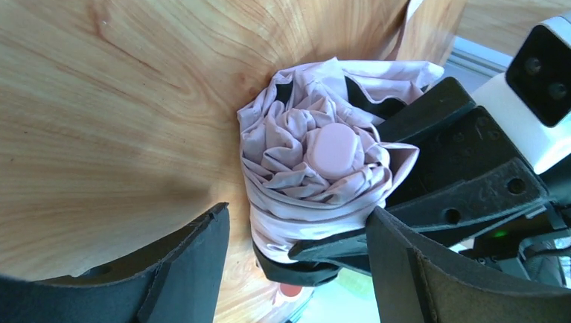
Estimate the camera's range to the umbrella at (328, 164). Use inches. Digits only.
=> 5.0
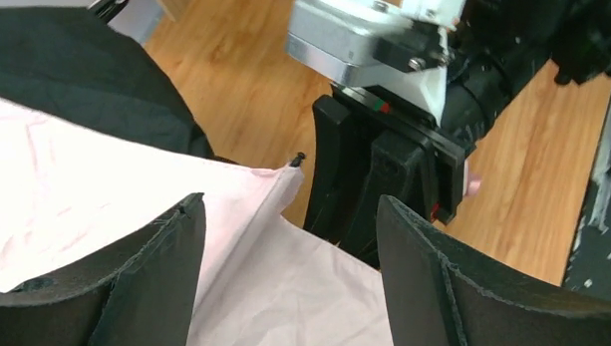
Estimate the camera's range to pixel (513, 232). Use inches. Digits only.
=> 19.7
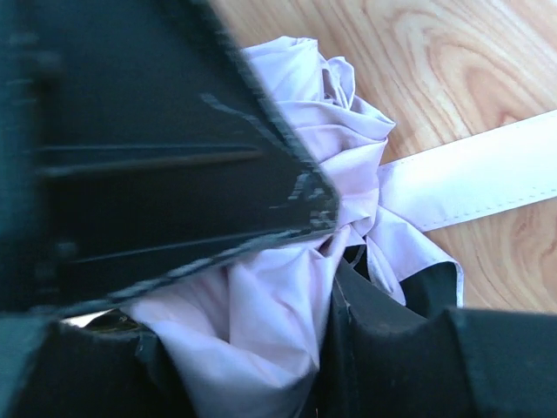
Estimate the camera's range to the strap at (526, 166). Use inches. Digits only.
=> 5.5
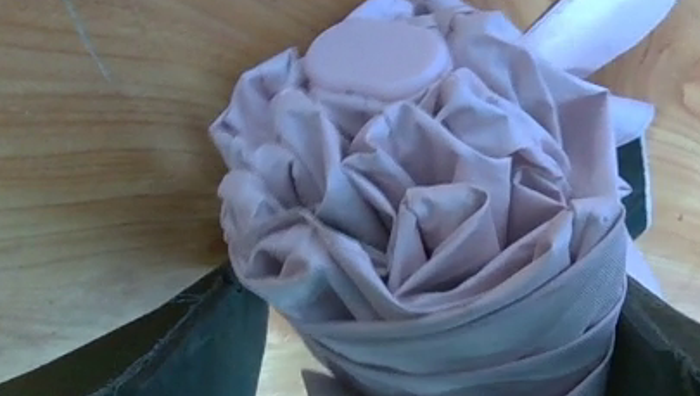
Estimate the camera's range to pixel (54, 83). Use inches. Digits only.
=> 4.2
